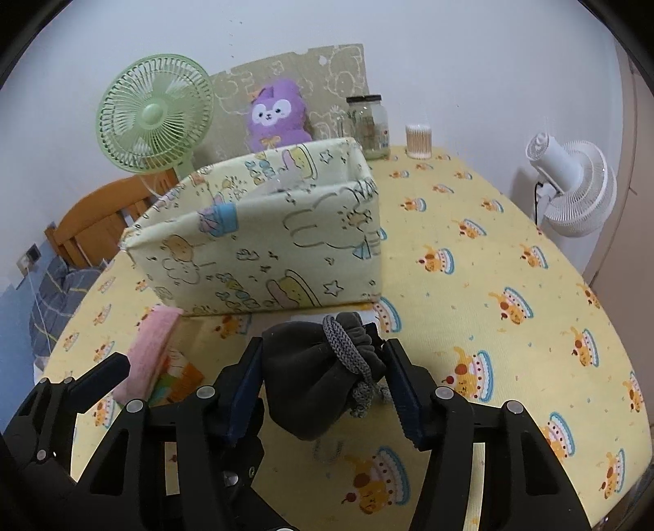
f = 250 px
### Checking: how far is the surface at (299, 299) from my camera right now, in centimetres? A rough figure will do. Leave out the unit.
19

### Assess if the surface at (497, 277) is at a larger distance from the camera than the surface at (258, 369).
Yes.

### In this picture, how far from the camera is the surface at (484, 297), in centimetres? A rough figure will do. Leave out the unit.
18

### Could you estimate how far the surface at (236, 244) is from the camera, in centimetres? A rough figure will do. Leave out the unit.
16

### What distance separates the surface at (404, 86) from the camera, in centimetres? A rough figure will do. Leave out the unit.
44

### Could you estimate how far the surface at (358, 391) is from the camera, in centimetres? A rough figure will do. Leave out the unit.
9

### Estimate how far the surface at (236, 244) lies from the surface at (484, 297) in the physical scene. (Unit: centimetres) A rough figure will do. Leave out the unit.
19

